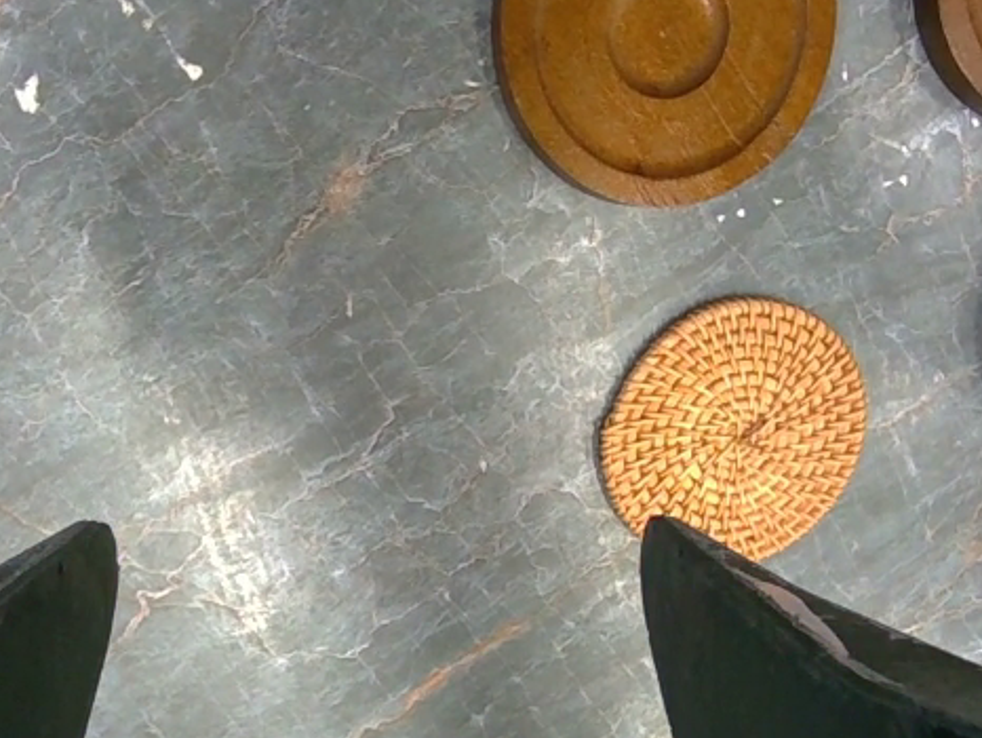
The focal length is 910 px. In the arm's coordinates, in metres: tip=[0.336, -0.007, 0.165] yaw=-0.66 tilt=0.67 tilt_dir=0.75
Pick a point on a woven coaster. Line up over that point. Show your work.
Woven coaster: at (734, 431)
Spot straight below the gripper: (318, 375)
Offset right in the picture ≈ 0.146 m
Offset up in the picture ≈ -0.025 m
Picture right, in the arm's axes = (cos(yaw), sin(yaw)) = (cos(-0.66), sin(-0.66)) = (0.790, -0.613)
Picture up, in the arm's axes = (-sin(yaw), cos(yaw)) = (0.613, 0.790)
Move = offset right × picture right + offset up × picture up = 0.146 × (0.790, -0.613) + (-0.025) × (0.613, 0.790) = (0.100, -0.109) m
Goal = tip + move = (0.336, -0.007) + (0.100, -0.109) = (0.436, -0.116) m
Length of the move = √(0.100² + (-0.109)²) = 0.148 m
Lined up before the move (within 0.02 m)? 0.148 ≥ 0.02, so no
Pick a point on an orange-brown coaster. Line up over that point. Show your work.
Orange-brown coaster: at (664, 9)
Spot straight below the gripper: (318, 375)
Offset right in the picture ≈ 0.110 m
Offset up in the picture ≈ 0.112 m
Picture right, in the arm's axes = (cos(yaw), sin(yaw)) = (cos(-0.66), sin(-0.66)) = (0.790, -0.613)
Picture up, in the arm's axes = (-sin(yaw), cos(yaw)) = (0.613, 0.790)
Move = offset right × picture right + offset up × picture up = 0.110 × (0.790, -0.613) + 0.112 × (0.613, 0.790) = (0.156, 0.021) m
Goal = tip + move = (0.336, -0.007) + (0.156, 0.021) = (0.492, 0.014) m
Length of the move = √(0.156² + 0.021²) = 0.157 m
Lined up before the move (within 0.02 m)? 0.157 ≥ 0.02, so no
